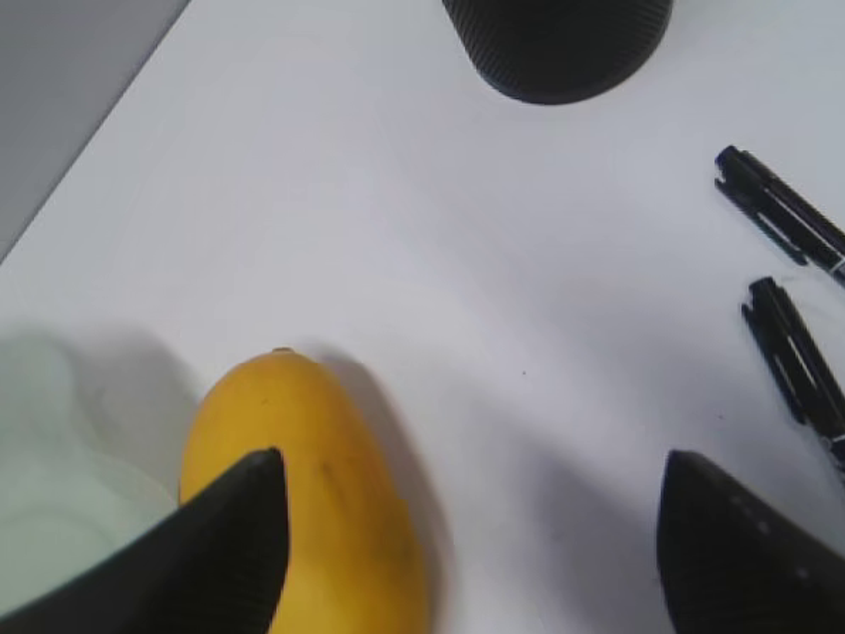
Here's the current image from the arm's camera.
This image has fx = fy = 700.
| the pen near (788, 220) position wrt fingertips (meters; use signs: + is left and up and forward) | [-0.10, 0.02, 0.11] |
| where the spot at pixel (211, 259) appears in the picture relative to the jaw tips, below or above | above |
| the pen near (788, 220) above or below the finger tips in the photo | above |
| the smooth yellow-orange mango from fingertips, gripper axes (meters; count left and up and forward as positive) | [0.03, -0.07, 0.05] |
